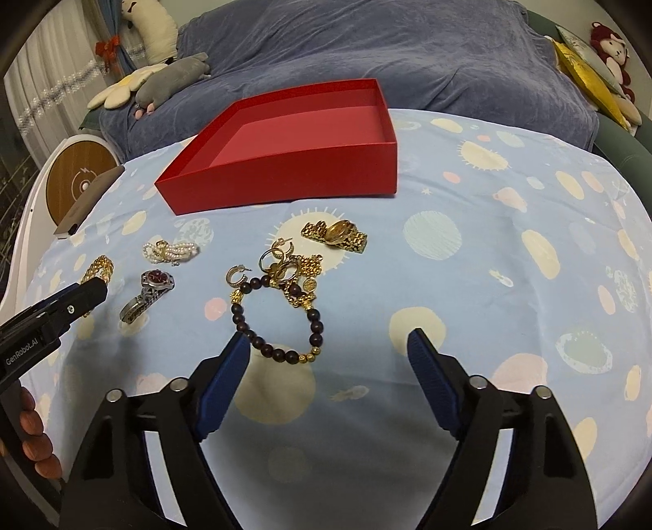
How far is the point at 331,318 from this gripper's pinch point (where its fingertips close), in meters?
0.023

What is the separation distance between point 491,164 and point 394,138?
0.482 feet

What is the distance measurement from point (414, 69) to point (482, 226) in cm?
70.6

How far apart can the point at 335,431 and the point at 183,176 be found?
239 millimetres

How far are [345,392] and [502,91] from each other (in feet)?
3.016

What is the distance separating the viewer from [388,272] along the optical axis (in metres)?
0.165

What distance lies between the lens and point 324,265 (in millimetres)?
177

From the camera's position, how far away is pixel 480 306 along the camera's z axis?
0.453ft

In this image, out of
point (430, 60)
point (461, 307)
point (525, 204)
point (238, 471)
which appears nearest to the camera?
point (238, 471)

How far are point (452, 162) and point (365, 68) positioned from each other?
0.617m

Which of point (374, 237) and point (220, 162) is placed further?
point (220, 162)

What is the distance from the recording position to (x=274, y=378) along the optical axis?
13.3 cm

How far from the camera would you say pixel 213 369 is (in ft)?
0.263

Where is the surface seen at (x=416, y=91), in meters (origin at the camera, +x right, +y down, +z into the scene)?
(0.273, -0.525, 0.591)

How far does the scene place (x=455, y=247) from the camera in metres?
0.168

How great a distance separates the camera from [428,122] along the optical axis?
0.957 feet

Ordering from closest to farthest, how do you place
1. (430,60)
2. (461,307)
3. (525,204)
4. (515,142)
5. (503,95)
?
(461,307)
(525,204)
(515,142)
(503,95)
(430,60)

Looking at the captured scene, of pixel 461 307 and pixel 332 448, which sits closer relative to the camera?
pixel 332 448

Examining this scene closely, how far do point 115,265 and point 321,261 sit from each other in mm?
245

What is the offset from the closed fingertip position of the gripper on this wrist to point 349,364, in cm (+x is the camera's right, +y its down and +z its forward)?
(1.2, 1.9, 0.4)

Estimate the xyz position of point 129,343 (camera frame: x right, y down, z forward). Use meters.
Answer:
(-0.166, 0.066, 0.156)

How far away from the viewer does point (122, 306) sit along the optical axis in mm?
180

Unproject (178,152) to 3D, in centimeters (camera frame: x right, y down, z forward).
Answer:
(-27.0, -20.4, 36.6)

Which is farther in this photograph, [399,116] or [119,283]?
[399,116]

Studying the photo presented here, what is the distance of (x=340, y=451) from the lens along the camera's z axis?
103 mm

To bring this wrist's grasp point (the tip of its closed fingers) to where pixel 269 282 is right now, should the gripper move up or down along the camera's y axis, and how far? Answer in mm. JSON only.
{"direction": "up", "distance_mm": 24}

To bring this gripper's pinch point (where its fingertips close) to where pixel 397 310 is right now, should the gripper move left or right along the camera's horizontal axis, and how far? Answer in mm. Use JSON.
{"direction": "right", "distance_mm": 42}
